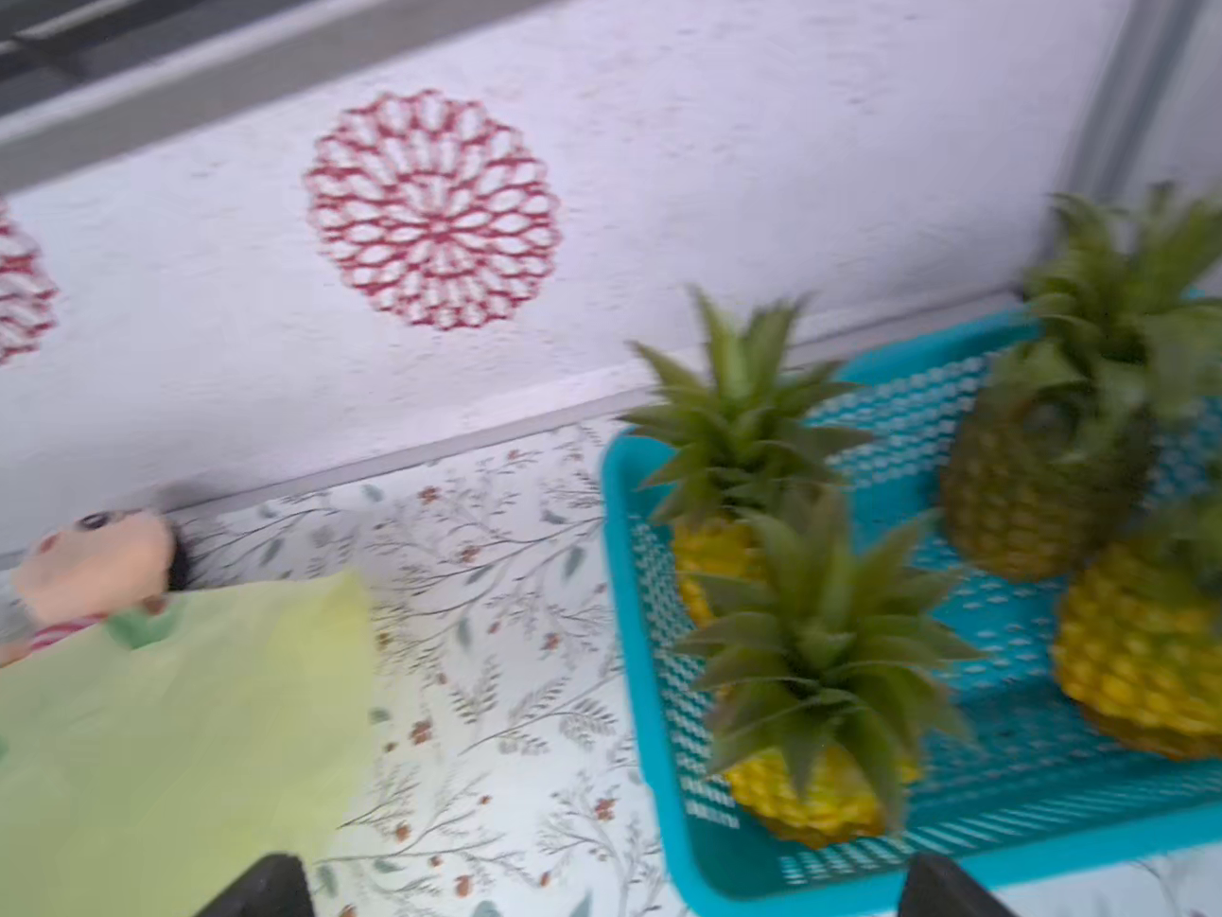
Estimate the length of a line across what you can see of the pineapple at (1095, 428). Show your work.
Physical span ≈ 19.0 cm
Opposite edges: (1031, 580), (1195, 199)
Span in the image = √((1195 − 1031)² + (580 − 199)²) = 415 px
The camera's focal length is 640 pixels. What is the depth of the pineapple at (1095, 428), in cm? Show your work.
Distance = focal length × physical span / span in the image = 640 × 19.0 / 415 = 29.3 cm
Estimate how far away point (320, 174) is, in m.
0.420
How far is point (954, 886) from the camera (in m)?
0.085
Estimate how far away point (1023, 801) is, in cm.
34.5
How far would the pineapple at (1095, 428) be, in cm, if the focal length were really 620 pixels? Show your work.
Distance = focal length × physical span / span in the image = 620 × 19.0 / 415 = 28.4 cm
